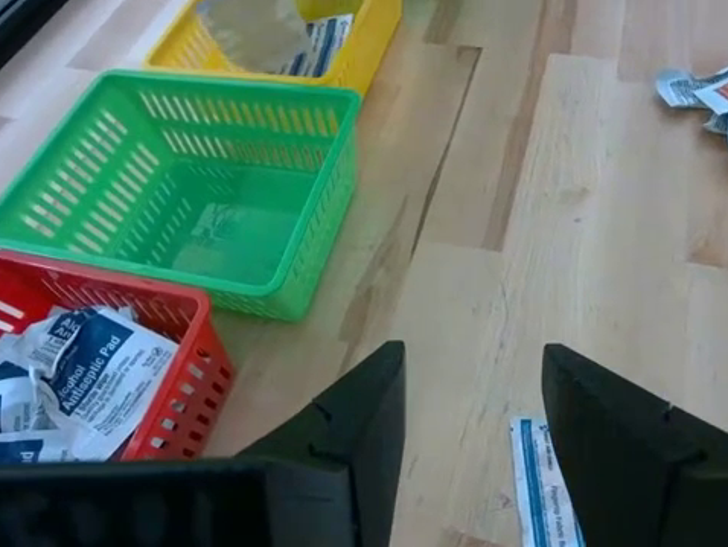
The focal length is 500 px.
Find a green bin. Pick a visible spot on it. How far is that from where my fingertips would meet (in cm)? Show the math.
Where the fingertips would meet: pixel (478, 363), depth ≈ 11.0 cm
Green bin: pixel (186, 183), depth ≈ 29.5 cm
Ahead = object depth − fingertip depth = 29.5 − 11.0 = 18.5 cm
Right of the fingertips ≈ -15.8 cm
Down from the fingertips ≈ -7.5 cm
Total distance = √(ahead² + right² + down²) = √(18.5² + (-15.8)² + (-7.5)²) = 25.5 cm
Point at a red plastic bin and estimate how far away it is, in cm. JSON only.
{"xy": [12, 287], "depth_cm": 21.5}
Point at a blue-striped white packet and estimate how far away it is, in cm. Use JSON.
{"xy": [547, 521], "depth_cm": 18.7}
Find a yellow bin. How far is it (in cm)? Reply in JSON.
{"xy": [186, 52], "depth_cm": 28.3}
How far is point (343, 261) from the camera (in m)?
0.257
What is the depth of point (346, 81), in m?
0.269
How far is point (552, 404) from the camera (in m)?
0.097
